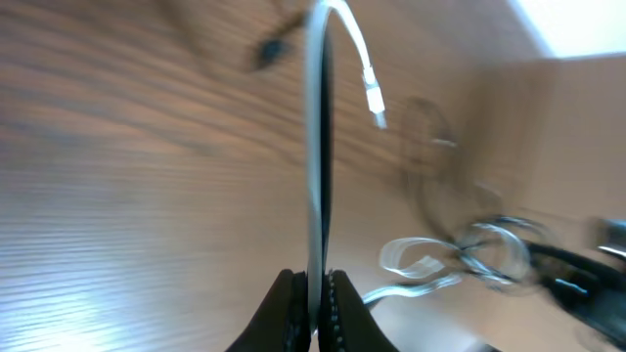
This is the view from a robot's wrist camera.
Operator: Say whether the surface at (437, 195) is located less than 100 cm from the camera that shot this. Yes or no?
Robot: Yes.
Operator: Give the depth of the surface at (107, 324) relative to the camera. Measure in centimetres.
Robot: 21.2 cm.
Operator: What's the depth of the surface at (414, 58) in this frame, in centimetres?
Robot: 41.7 cm.
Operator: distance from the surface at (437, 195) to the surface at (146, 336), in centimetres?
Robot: 46.4 cm.
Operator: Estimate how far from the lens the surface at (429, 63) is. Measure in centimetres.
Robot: 44.7 cm.
